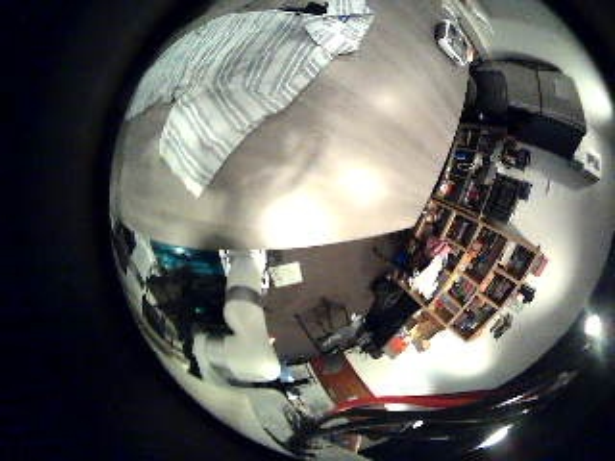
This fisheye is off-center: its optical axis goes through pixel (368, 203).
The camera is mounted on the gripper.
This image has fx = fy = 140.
> how far away is point 377,223 from point 250,158
Answer in cm.
Approximately 36.1 centimetres
> Tell me how much more distant point 462,312 is than point 377,223. Answer in cm.
Approximately 96.7 centimetres
> What's the range from the camera to point 250,158 in cm?
Approximately 20.0 centimetres
> Taking depth into account, what's the distance between point 462,312 and point 358,233 in cm?
Approximately 212.3 centimetres
> Looking at this photo, what's the depth of point 360,85 in cm?
Approximately 25.2 centimetres
> What's the depth of point 358,233 in this frame in cm?
Approximately 40.8 centimetres
